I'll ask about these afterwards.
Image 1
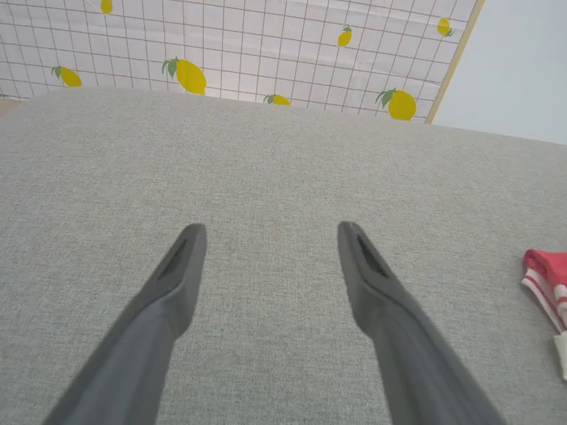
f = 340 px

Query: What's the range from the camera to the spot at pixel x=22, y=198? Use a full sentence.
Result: The distance from the camera to the spot at pixel x=22, y=198 is 23.8 centimetres.
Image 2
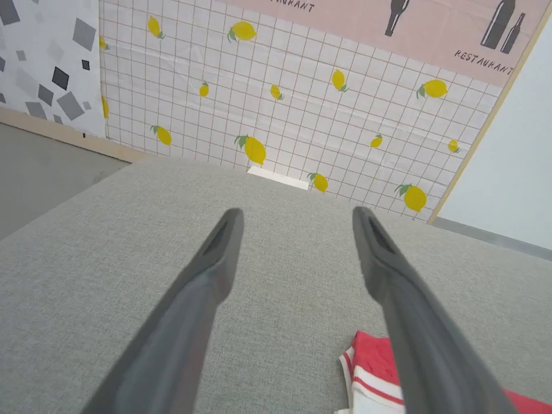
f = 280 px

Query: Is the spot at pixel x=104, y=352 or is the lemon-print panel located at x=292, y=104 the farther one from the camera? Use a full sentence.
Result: Looking at the spot at pixel x=104, y=352 and the lemon-print panel located at x=292, y=104, the one further back is the lemon-print panel located at x=292, y=104.
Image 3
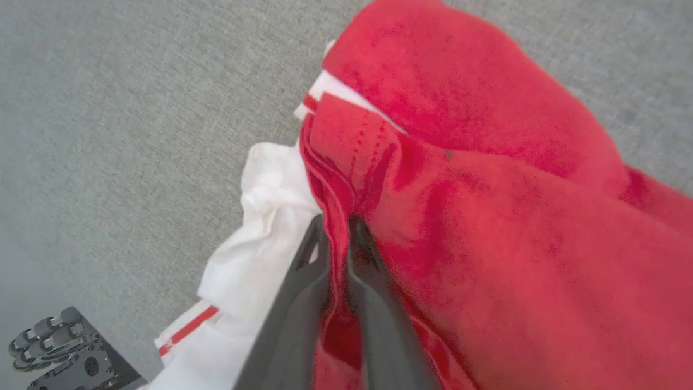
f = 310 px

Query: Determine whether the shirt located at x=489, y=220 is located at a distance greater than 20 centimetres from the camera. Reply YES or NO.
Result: NO
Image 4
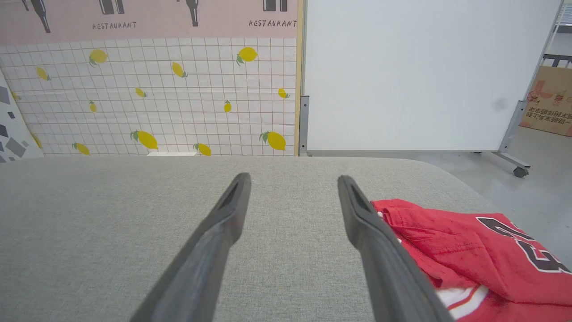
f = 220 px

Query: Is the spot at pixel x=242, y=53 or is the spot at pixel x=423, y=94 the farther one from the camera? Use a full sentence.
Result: Of the pair the spot at pixel x=242, y=53 and the spot at pixel x=423, y=94, the one farther out is the spot at pixel x=423, y=94.
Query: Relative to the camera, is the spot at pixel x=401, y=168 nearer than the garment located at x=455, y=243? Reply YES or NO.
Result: NO
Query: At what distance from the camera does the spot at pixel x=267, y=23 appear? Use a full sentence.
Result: Measured from the camera, the spot at pixel x=267, y=23 is 80.6 centimetres away.
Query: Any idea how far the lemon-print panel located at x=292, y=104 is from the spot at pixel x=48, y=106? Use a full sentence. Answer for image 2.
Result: The distance from the lemon-print panel located at x=292, y=104 to the spot at pixel x=48, y=106 is 93.5 centimetres.
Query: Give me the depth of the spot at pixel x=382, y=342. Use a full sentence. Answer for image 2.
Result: From where the picture was taken, the spot at pixel x=382, y=342 is about 23.5 centimetres away.
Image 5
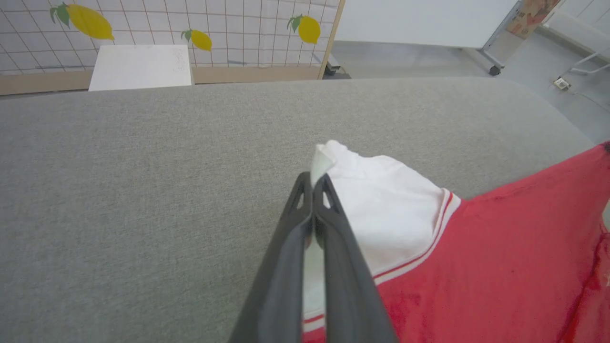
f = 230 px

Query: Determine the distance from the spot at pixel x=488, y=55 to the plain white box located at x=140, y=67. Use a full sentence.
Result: The segment joining the spot at pixel x=488, y=55 and the plain white box located at x=140, y=67 has a length of 170.8 centimetres.
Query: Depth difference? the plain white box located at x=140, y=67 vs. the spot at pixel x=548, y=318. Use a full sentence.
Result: Measured from the camera, the plain white box located at x=140, y=67 sits behind the spot at pixel x=548, y=318 by 39.9 centimetres.
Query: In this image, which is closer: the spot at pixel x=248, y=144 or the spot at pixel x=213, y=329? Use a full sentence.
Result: Of the spot at pixel x=248, y=144 and the spot at pixel x=213, y=329, the one in front from the camera's view is the spot at pixel x=213, y=329.
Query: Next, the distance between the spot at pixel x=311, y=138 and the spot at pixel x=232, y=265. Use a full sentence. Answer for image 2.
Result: The distance from the spot at pixel x=311, y=138 to the spot at pixel x=232, y=265 is 88.8 centimetres.
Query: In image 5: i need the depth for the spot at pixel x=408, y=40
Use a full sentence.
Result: The spot at pixel x=408, y=40 is at a depth of 111.4 centimetres.
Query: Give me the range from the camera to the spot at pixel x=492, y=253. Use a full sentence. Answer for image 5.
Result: The spot at pixel x=492, y=253 has a depth from the camera of 21.0 centimetres.
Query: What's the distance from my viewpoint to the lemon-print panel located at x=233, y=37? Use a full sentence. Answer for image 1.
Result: The lemon-print panel located at x=233, y=37 lies at roughly 83.3 centimetres from the camera.
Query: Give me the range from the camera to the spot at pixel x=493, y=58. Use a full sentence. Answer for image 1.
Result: The z-distance from the camera to the spot at pixel x=493, y=58 is 98.0 centimetres.
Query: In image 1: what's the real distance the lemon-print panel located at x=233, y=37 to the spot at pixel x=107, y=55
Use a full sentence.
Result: distance from the lemon-print panel located at x=233, y=37 to the spot at pixel x=107, y=55 is roughly 34.2 centimetres
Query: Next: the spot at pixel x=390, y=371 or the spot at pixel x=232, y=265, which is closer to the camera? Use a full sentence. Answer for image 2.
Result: Of the spot at pixel x=390, y=371 and the spot at pixel x=232, y=265, the lower depth value goes to the spot at pixel x=232, y=265.
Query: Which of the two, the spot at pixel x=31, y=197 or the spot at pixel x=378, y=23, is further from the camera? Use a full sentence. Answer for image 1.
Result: For the spot at pixel x=31, y=197 versus the spot at pixel x=378, y=23, the deeper object is the spot at pixel x=378, y=23.
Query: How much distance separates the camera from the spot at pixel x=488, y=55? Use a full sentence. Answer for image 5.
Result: The spot at pixel x=488, y=55 appears at a camera distance of 131.9 centimetres.
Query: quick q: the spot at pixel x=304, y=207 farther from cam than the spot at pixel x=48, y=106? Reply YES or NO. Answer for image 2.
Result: NO
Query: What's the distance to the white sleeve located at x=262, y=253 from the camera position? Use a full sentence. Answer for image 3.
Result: The white sleeve located at x=262, y=253 is at a depth of 10.2 centimetres.
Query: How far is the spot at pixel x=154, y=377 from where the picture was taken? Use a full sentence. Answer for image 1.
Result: The camera sees the spot at pixel x=154, y=377 at a depth of 6.7 centimetres.
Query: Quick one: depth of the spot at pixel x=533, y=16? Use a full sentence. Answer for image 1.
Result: Measured from the camera, the spot at pixel x=533, y=16 is 90.9 centimetres away.
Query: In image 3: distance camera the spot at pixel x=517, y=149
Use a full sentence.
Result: The range from the camera to the spot at pixel x=517, y=149 is 9.1 centimetres.
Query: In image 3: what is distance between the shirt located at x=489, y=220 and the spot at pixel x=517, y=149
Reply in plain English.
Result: Straight-line distance, the shirt located at x=489, y=220 to the spot at pixel x=517, y=149: 2.2 centimetres.
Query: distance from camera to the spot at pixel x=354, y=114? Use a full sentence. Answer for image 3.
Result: Seen from the camera, the spot at pixel x=354, y=114 lies at a depth of 9.3 centimetres.
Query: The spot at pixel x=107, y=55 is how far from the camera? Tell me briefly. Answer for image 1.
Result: The depth of the spot at pixel x=107, y=55 is 85.0 centimetres.
